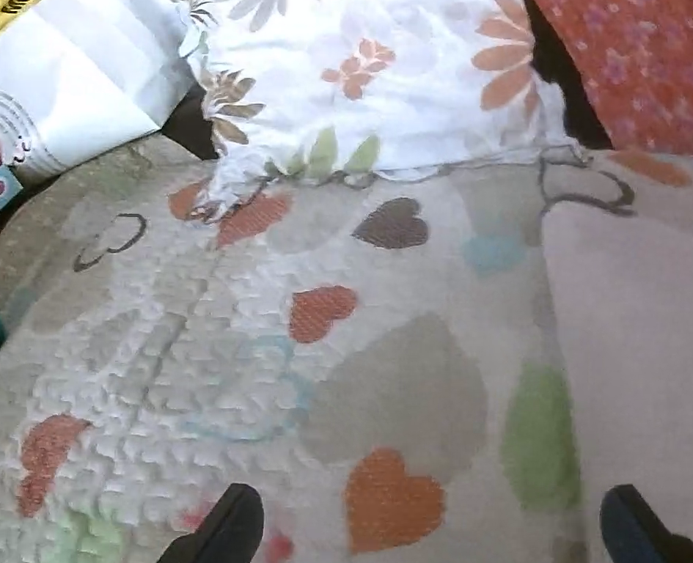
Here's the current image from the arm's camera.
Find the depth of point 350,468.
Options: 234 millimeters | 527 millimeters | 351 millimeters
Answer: 234 millimeters
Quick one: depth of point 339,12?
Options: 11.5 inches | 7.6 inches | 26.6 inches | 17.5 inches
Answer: 17.5 inches
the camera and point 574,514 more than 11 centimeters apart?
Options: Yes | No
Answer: Yes
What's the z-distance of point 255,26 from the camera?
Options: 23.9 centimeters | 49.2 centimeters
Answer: 49.2 centimeters
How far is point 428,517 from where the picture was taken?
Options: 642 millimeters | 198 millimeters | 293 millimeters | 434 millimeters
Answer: 198 millimeters
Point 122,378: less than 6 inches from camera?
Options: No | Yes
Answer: No
